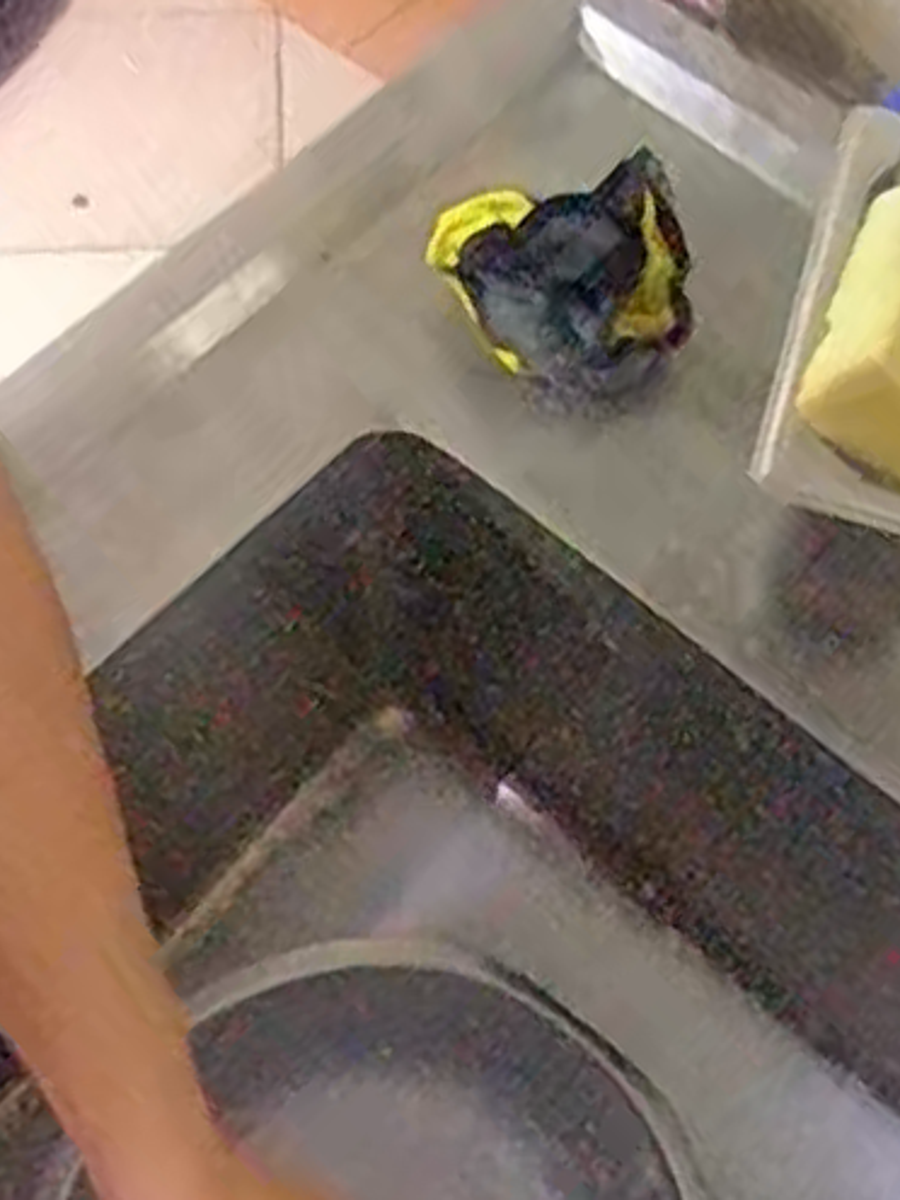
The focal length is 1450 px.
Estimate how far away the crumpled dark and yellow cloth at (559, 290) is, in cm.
64.9
